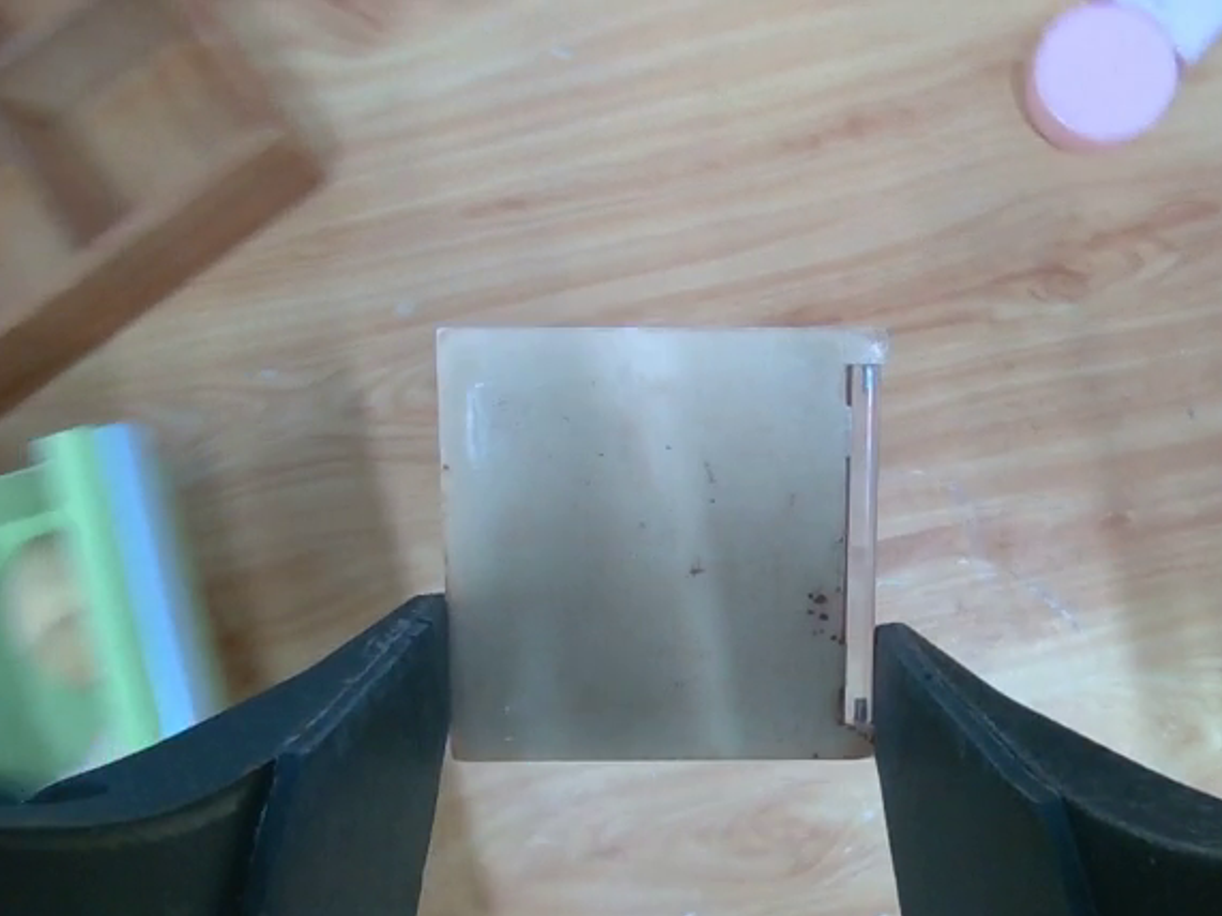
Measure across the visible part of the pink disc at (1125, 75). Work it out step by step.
Actual size ≈ 5.8 cm
Opposite edges: (1028, 75), (1178, 75)
Size in the image = 1178 - 1028 = 150 px
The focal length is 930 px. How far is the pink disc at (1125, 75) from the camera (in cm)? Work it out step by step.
Distance = focal length × actual size / size in the image = 930 × 5.8 / 150 = 36.0 cm
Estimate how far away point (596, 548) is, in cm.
13.3
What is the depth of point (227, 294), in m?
0.390
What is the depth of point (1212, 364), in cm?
37.0
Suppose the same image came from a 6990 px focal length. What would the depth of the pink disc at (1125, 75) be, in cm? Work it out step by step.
Distance = focal length × actual size / size in the image = 6990 × 5.8 / 150 = 270.3 cm
